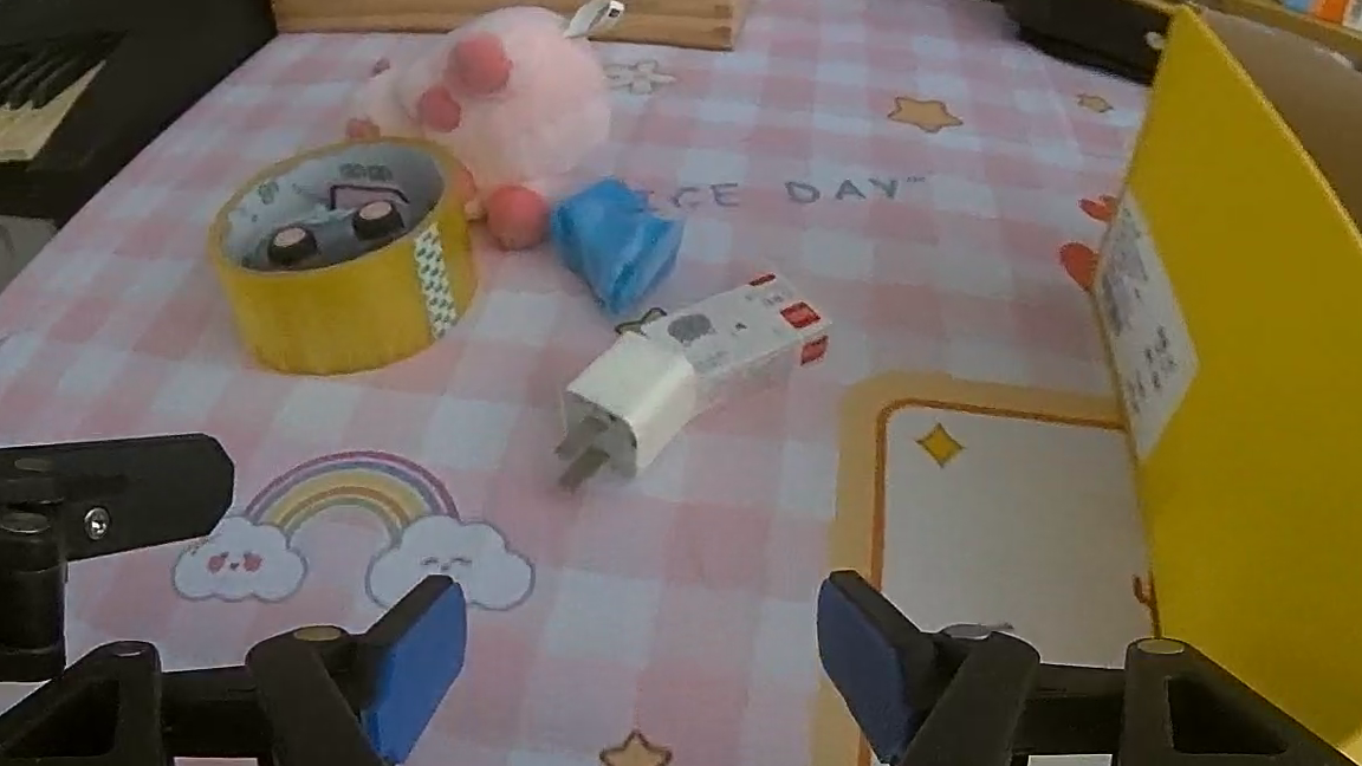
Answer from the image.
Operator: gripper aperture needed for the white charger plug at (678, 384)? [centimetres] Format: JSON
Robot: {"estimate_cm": 3.1}
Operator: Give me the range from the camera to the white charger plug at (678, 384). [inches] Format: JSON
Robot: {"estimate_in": 9.5}
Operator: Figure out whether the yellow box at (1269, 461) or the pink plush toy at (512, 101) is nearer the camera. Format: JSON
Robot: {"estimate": "yellow box"}
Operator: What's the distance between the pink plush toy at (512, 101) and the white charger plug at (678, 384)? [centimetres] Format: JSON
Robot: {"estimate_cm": 12.2}
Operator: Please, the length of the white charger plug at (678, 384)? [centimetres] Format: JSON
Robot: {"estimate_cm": 4.6}
